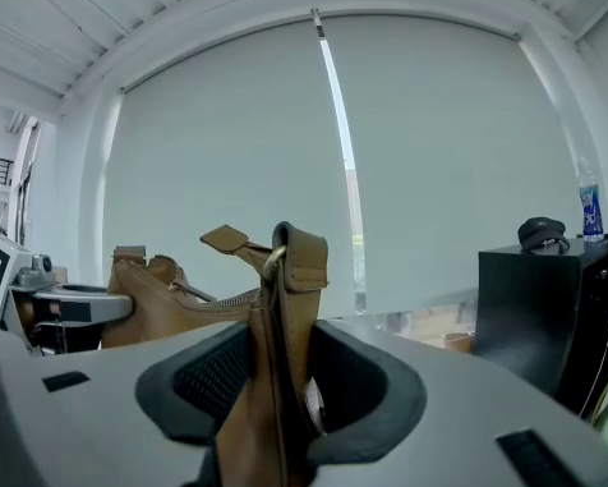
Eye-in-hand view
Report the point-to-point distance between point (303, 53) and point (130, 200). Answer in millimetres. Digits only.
1467
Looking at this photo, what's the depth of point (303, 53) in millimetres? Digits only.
823
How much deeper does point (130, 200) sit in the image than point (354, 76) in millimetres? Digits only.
186
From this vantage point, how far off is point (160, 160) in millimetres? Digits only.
944
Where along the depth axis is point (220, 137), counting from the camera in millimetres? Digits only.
899
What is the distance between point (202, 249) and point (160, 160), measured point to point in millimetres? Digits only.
659
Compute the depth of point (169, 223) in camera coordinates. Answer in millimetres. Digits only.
955
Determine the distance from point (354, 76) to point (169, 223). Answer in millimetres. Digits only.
1330
